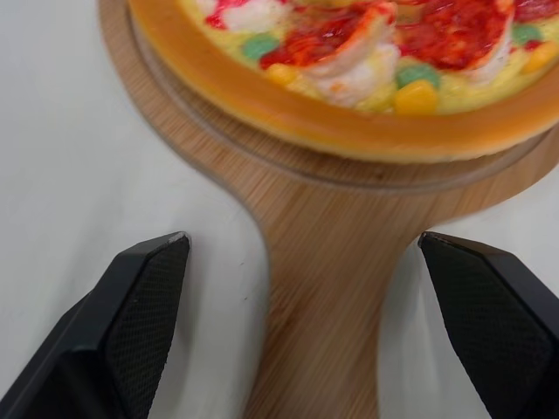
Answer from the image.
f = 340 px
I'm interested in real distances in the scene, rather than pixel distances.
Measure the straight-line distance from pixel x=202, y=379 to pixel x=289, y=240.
44 mm.
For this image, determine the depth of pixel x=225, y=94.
92 mm.
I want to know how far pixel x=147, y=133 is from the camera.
120 mm.
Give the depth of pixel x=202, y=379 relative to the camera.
90 mm.
